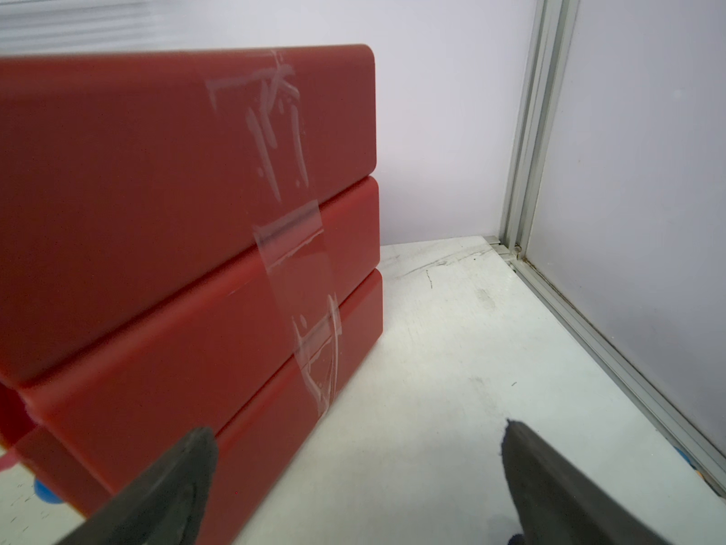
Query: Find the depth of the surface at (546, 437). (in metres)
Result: The surface at (546, 437) sits about 0.217 m away.
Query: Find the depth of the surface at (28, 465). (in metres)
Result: The surface at (28, 465) sits about 0.088 m away.
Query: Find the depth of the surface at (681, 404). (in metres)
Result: The surface at (681, 404) sits about 0.238 m away.
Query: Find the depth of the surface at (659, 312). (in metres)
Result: The surface at (659, 312) sits about 0.256 m away.
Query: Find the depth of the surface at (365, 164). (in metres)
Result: The surface at (365, 164) sits about 0.202 m away.
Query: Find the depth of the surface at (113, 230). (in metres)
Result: The surface at (113, 230) sits about 0.091 m away.
